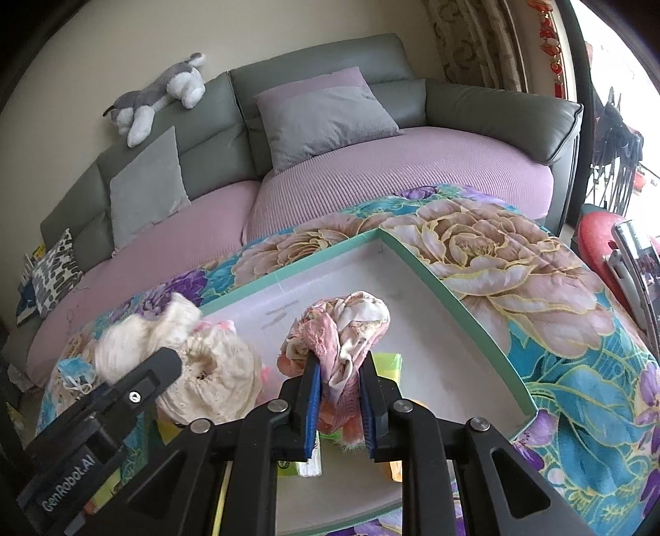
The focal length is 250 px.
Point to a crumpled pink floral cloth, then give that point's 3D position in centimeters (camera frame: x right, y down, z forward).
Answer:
(342, 330), at (0.4, 1.8, 11.8)

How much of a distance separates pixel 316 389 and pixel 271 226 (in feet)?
1.34

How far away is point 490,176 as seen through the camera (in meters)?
0.42

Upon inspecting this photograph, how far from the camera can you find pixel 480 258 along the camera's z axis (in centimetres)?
22.5

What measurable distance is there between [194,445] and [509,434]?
0.17m

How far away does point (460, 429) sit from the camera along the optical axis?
2.63 inches

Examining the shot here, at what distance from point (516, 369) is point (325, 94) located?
0.85 meters

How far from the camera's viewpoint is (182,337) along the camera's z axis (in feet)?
0.40

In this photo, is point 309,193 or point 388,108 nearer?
point 309,193

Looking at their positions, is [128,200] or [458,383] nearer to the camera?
[458,383]

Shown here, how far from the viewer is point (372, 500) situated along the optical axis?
0.12 metres

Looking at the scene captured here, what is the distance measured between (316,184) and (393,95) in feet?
2.17

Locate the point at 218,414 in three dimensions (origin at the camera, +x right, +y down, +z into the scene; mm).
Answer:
(-68, 72, 124)

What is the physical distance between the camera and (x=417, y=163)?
1.536 ft

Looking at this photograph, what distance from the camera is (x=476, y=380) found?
0.500 ft

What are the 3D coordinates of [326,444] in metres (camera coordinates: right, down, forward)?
(-0.005, 0.107, 0.154)

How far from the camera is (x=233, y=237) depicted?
50.4 centimetres

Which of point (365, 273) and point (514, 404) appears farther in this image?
point (365, 273)
